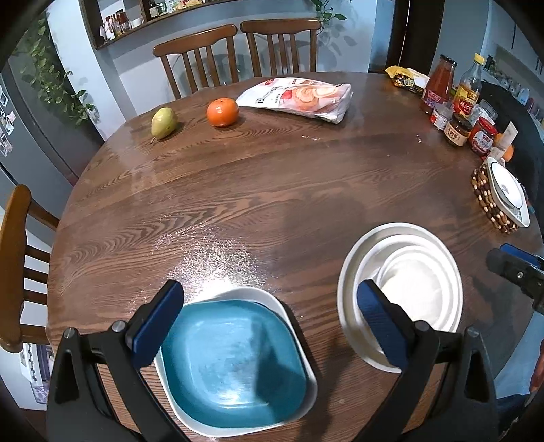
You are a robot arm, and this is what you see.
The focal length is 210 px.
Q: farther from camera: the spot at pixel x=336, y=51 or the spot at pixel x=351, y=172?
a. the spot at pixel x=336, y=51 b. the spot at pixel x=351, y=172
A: a
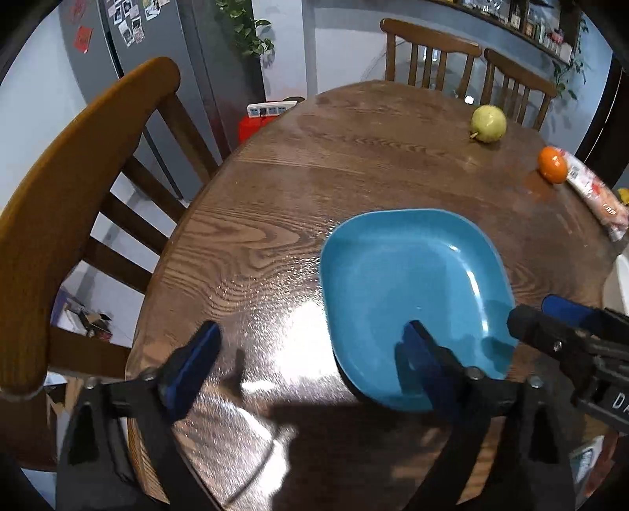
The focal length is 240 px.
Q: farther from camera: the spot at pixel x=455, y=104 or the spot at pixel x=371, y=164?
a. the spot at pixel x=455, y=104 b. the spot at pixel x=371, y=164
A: a
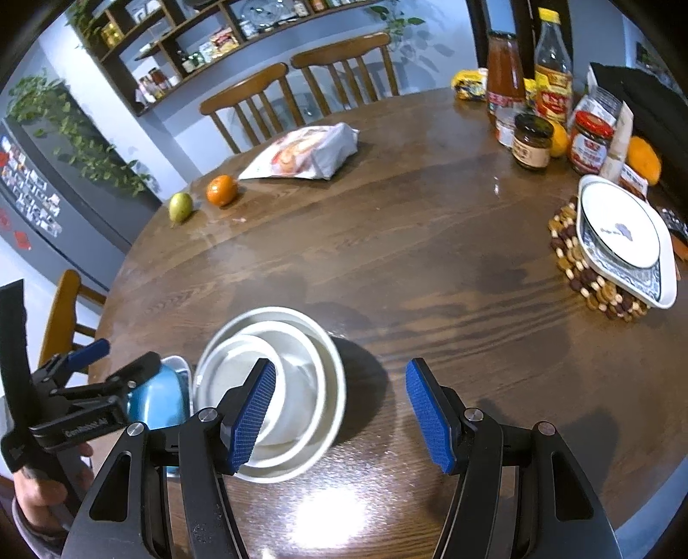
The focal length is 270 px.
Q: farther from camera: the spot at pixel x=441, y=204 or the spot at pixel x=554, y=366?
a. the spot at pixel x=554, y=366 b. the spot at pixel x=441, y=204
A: b
